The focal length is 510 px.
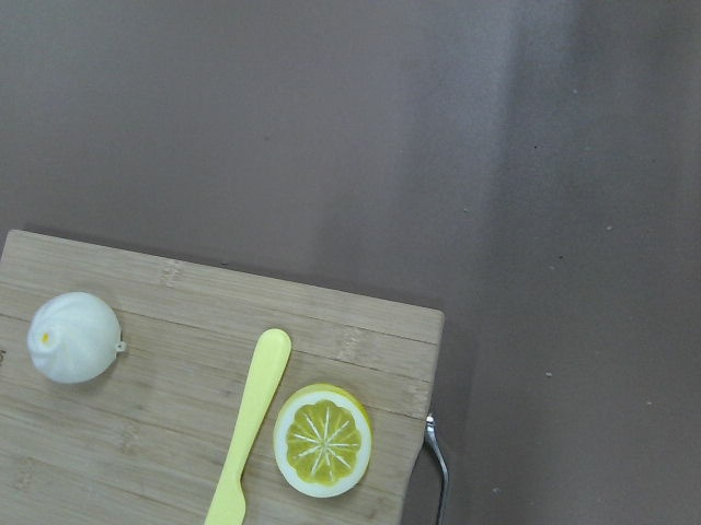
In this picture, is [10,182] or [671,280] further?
[10,182]

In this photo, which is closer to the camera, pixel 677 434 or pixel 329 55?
pixel 677 434

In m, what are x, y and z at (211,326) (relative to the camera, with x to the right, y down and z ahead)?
(-0.092, 0.043, 0.334)

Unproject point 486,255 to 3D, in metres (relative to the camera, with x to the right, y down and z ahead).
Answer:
(0.086, -0.003, 0.322)

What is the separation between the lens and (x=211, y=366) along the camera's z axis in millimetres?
329

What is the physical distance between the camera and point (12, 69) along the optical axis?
0.428 meters

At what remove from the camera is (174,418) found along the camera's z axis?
328mm

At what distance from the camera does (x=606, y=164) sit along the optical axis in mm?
316

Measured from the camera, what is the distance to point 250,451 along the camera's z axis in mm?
312

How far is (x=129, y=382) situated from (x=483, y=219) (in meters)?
0.258

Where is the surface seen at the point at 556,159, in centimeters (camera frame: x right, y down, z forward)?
(13.1, -6.5, 32.2)

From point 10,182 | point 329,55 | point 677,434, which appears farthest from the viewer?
point 10,182

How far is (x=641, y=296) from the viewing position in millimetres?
300

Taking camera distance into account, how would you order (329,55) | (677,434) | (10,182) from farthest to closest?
(10,182), (329,55), (677,434)

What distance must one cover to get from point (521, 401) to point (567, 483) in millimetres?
51

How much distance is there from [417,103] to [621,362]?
0.209 meters

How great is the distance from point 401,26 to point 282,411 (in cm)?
27.4

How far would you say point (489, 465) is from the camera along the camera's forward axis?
0.993 feet

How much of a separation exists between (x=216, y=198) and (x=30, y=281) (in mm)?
150

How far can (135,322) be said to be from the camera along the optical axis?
34.6 cm

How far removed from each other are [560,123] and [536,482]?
0.730 feet

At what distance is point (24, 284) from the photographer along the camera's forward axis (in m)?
0.370

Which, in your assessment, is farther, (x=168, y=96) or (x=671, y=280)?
(x=168, y=96)
